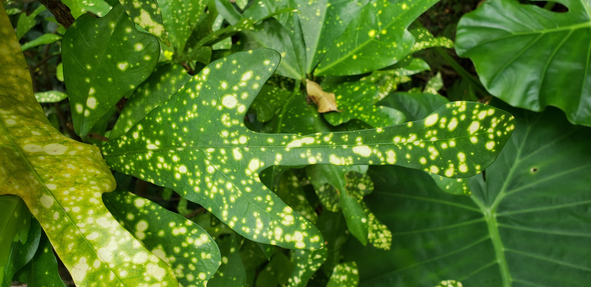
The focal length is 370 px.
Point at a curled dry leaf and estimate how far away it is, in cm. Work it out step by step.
Position in the image: (321, 97)
Edges: (305, 80), (337, 111)
Size in pixels = sqrt((337 - 305)**2 + (111 - 80)**2) = 45 px
Actual size ~ 2.8 cm
Depth = focal length * actual size / size in pixels = 370 * 2.8 / 45 = 23.0 cm
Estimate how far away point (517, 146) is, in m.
0.316
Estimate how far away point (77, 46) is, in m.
0.168
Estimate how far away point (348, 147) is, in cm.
14.5
